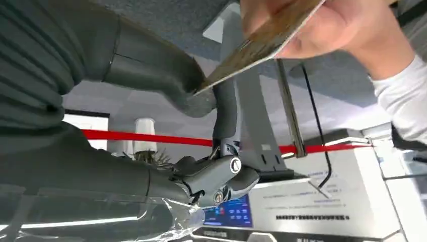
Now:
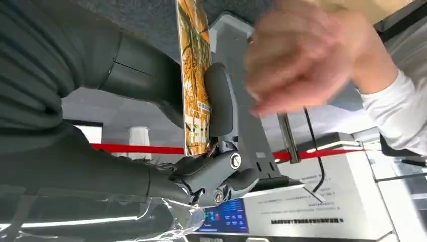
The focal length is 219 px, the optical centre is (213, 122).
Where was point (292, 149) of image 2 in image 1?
[299, 143]
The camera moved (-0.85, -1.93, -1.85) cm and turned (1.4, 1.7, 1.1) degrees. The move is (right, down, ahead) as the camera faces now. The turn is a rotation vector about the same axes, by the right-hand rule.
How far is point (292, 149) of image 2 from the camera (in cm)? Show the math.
Same point in image 1: (299, 143)
Lens distortion: small
Corrected for the turn = (299, 143) rotated by (-1.4, -1.7, -1.1) degrees = (292, 147)
Disparity in y = 147 - 149 = -2 px, too small to triangulate
Depth ≈ 141.1 cm
